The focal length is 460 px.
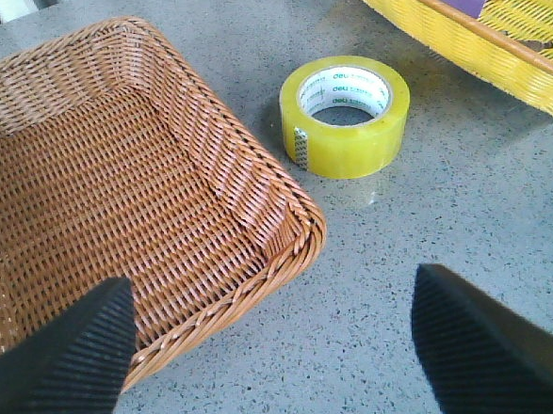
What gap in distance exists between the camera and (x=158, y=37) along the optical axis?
0.427 meters

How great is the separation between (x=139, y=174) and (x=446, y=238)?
258 millimetres

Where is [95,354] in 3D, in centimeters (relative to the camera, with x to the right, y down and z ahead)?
(-3.3, 2.7, 8.7)

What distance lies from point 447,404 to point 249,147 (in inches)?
10.51

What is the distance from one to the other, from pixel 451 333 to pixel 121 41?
44.9cm

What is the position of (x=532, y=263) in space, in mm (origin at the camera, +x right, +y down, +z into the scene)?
(183, 41, 333)

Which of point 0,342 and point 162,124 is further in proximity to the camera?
point 162,124

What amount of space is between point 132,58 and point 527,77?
0.364m

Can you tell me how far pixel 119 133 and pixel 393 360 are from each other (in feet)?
1.007

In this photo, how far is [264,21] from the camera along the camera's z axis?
54.6cm

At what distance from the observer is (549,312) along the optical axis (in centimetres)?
31.1

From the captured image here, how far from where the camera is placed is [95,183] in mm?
401

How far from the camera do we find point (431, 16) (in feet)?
1.437

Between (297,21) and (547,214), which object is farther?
(297,21)

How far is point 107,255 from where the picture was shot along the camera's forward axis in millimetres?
356

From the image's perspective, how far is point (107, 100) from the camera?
460 millimetres

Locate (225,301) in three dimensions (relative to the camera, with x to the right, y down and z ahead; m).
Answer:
(-0.029, 0.054, 0.267)

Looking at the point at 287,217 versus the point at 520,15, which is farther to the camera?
the point at 520,15

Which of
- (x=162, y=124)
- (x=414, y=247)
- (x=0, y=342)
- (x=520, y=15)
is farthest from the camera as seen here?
(x=520, y=15)

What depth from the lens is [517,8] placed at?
490mm

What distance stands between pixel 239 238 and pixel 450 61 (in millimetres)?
294

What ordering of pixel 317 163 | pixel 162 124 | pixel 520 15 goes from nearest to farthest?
pixel 317 163 → pixel 162 124 → pixel 520 15

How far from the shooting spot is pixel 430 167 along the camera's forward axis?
0.396 meters
